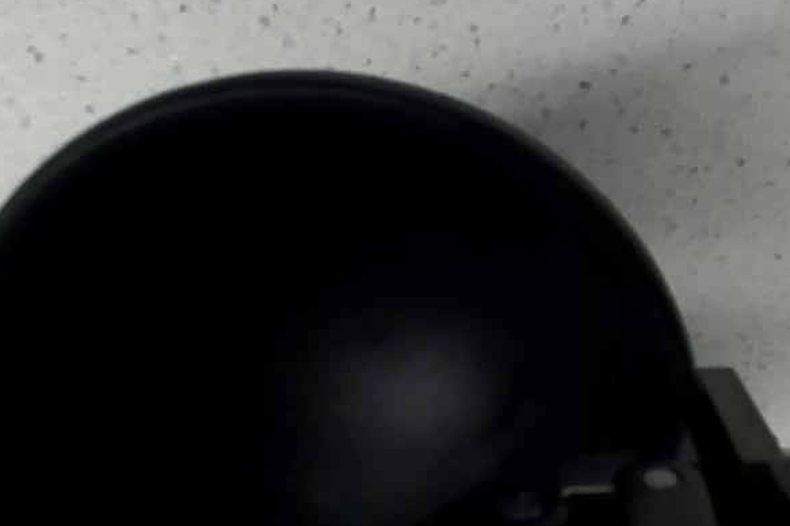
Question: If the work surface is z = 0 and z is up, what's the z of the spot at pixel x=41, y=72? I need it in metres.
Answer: 0.000

